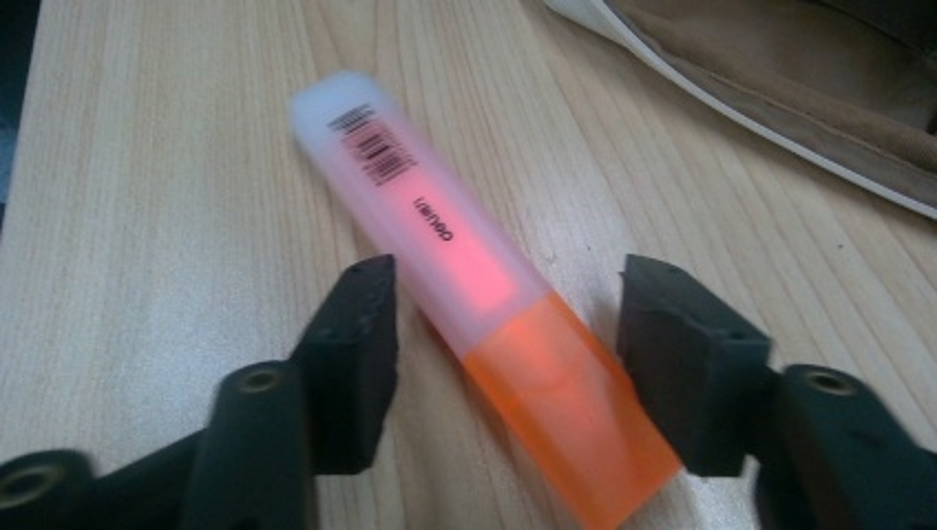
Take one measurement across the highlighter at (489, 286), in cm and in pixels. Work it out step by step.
True span: about 2.4 cm
Opposite edges: (436, 326), (526, 259)
Span in the image = sqrt((526 - 436)^2 + (326 - 259)^2) = 112 px
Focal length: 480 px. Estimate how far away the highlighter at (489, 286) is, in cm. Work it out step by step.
Depth = focal length * true span / span in the image = 480 * 2.4 / 112 = 10.3 cm
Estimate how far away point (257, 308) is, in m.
0.112
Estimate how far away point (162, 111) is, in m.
0.137
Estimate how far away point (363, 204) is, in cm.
11.1
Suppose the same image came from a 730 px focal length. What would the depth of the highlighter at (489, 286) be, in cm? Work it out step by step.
Depth = focal length * true span / span in the image = 730 * 2.4 / 112 = 15.6 cm
